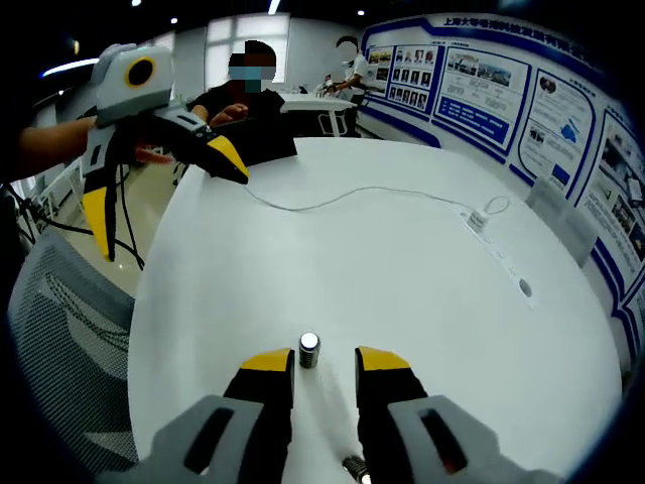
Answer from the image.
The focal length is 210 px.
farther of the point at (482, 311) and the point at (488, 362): The point at (482, 311)
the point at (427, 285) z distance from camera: 249 millimeters
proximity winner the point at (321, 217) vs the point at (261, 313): The point at (261, 313)
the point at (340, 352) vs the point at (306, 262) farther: The point at (306, 262)
